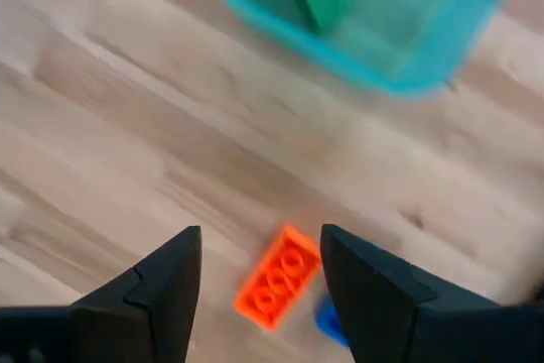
Determine whether the gripper is lined up with the red block to a tolerance of 50 mm.
A: Yes
B: No
B
For the tool to point directly at the green bin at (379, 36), does it move up or down in the camera picture?
A: up
B: down
A
How far must I translate sideways so my jaws align with the green bin?
A: 81 mm left
B: 81 mm right
B
